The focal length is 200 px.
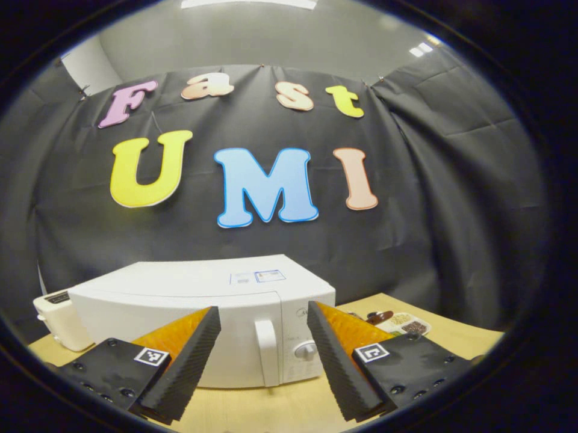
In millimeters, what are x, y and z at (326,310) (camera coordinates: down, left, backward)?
(81, -31, -131)

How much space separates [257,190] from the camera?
656 millimetres

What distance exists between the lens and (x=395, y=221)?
79.8 centimetres

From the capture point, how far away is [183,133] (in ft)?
1.927

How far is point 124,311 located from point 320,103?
1126mm

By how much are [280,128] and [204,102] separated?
37.1 cm

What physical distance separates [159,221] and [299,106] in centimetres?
82.2

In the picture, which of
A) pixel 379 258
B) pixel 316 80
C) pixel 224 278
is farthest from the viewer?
pixel 316 80

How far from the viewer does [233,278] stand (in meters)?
0.305

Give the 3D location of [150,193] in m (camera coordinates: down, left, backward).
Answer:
(-0.093, 0.457, -0.519)

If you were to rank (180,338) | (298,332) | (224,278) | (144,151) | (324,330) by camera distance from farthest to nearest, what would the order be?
(144,151) > (224,278) > (298,332) > (324,330) > (180,338)

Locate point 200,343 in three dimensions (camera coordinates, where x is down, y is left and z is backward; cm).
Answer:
(8.8, 4.9, -8.3)

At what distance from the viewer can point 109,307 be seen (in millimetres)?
147

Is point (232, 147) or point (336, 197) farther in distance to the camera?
point (336, 197)

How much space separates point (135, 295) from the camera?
0.188m

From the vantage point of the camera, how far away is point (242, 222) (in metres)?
0.625

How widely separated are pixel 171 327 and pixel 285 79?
1.186m

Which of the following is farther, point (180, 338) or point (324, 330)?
point (324, 330)

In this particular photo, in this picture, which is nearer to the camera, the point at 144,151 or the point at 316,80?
the point at 144,151

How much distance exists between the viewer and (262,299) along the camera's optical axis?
0.220 meters

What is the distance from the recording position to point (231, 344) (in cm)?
19.5

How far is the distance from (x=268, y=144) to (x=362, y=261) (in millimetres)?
639

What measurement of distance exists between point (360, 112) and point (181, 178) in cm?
102.2
